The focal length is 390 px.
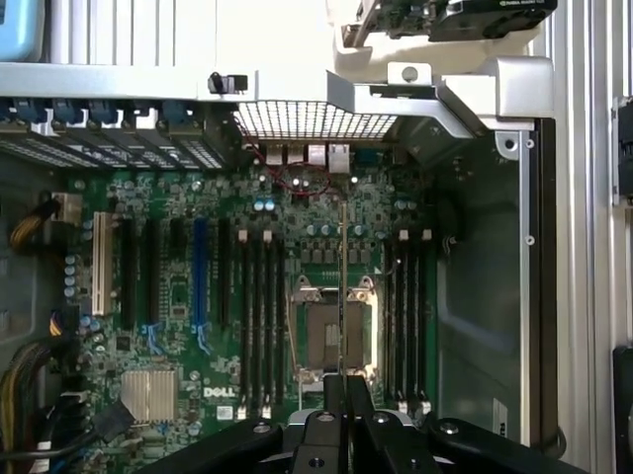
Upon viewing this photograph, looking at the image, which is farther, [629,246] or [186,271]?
[629,246]

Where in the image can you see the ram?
(342, 286)

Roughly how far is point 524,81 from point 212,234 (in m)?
0.26

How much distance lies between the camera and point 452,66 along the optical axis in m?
0.37

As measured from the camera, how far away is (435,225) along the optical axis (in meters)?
0.35

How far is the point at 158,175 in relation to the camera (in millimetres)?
341

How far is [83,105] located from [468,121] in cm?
21.8

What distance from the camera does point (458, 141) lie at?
0.23m

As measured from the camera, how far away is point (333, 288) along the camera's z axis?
343 mm

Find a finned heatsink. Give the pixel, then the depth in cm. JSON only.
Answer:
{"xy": [150, 395], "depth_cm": 33.0}

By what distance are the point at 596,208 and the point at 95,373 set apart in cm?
49.3

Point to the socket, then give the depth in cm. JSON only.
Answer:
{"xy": [330, 332], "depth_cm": 34.3}

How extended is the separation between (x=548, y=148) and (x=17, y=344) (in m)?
0.38

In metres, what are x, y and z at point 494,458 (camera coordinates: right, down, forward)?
(0.041, 0.050, 0.088)

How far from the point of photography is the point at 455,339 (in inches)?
12.26

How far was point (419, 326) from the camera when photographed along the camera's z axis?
34.4cm

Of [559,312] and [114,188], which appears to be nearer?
[114,188]

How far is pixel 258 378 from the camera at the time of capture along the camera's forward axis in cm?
33.8

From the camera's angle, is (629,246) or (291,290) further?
(629,246)

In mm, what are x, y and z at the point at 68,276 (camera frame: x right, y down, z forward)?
(-213, 30, 332)
